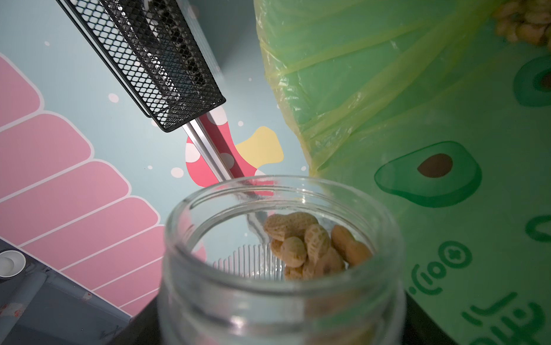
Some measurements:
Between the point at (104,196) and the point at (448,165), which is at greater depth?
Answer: the point at (104,196)
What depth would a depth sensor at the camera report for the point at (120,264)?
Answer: 57.2 centimetres
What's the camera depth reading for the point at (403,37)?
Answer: 14.1 centimetres
